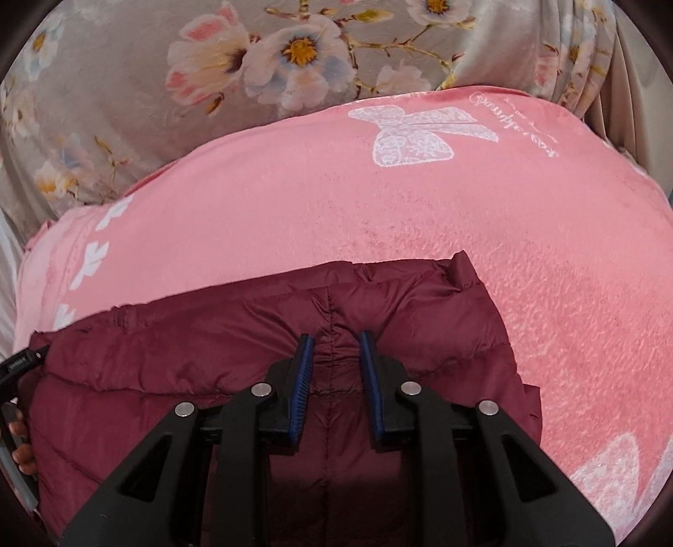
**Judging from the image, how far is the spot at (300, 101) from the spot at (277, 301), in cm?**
48

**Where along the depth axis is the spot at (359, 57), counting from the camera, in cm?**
38

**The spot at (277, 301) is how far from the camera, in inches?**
5

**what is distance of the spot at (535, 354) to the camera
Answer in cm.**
11

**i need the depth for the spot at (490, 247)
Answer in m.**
0.17

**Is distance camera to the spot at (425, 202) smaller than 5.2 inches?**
no

